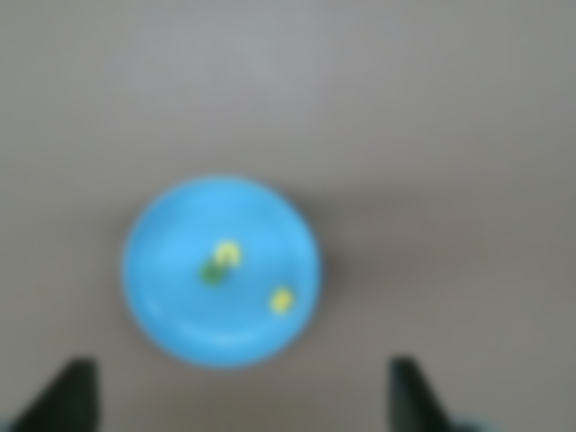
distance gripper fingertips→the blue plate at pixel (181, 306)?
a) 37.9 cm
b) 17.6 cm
a
